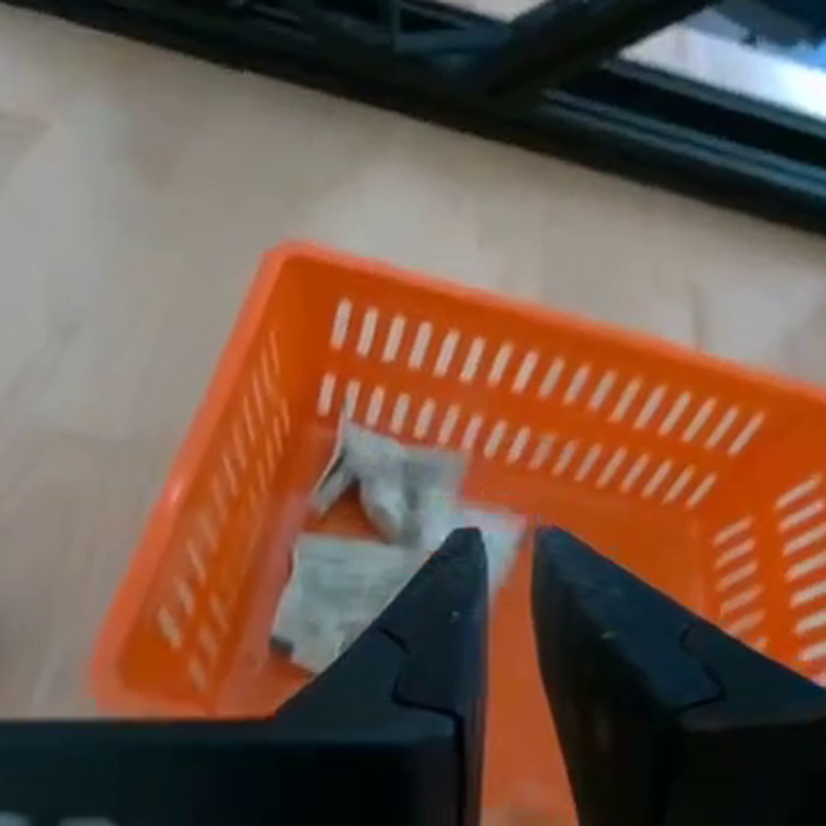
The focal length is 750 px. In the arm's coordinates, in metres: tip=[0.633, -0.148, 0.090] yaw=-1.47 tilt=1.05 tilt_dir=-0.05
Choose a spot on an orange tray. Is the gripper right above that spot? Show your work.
Orange tray: pixel (648, 446)
Where the gripper would land: (388, 720)
Gap right in the image ≈ 0.065 m
Gap up in the image ≈ 0.071 m
Image right, in the arm's axes = (cos(yaw), sin(yaw)) = (cos(-1.47), sin(-1.47)) = (0.101, -0.995)
Image up, in the arm's axes = (-sin(yaw), cos(yaw)) = (0.995, 0.101)
Move = gap right × image right + gap up × image up = 0.065 × (0.101, -0.995) + 0.071 × (0.995, 0.101) = (0.077, -0.058) m
New position = tip + move = (0.633, -0.148) + (0.077, -0.058) = (0.710, -0.206) m
Distance to move = √(0.077² + (-0.058)²) = 0.096 m
Lined up (within 0.02 m)? 0.096 ≥ 0.02, so no
